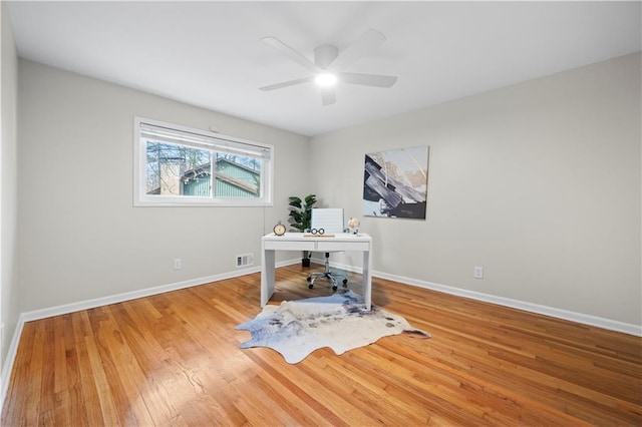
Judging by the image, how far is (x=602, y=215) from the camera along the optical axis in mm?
2342

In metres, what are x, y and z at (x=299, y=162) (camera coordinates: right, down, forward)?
(-0.41, -0.95, 4.85)

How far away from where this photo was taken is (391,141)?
12.5 feet

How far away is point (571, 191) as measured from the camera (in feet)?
8.13

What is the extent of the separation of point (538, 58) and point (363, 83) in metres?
1.59

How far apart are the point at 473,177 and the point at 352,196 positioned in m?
1.78

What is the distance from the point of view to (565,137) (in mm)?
2508

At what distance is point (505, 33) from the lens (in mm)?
1949

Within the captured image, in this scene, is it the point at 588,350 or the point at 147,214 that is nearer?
the point at 588,350

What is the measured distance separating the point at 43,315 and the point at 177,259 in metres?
1.23

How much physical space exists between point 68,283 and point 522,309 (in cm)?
469

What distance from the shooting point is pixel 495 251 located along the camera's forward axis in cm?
293

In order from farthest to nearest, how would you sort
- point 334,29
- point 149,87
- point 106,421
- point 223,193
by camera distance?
point 223,193 → point 149,87 → point 334,29 → point 106,421

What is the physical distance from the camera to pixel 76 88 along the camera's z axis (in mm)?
2592

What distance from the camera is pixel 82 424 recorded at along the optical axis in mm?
1292

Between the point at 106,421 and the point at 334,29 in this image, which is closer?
the point at 106,421

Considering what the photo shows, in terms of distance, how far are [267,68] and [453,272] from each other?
3.14 meters

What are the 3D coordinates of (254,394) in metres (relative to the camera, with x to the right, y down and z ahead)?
(-0.39, 1.07, 1.52)

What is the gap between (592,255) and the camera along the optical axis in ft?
7.84

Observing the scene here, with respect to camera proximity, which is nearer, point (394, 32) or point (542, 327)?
point (394, 32)

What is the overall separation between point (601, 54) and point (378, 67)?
6.17 feet

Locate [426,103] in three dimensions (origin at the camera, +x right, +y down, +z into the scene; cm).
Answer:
(137, -142, 334)

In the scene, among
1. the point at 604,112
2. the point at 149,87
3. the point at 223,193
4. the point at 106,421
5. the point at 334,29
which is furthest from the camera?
the point at 223,193
